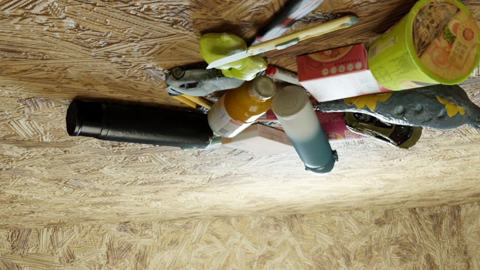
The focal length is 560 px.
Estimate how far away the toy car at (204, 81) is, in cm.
82.4
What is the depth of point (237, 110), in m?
0.881
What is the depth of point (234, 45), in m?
0.722
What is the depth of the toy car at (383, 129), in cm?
104.6
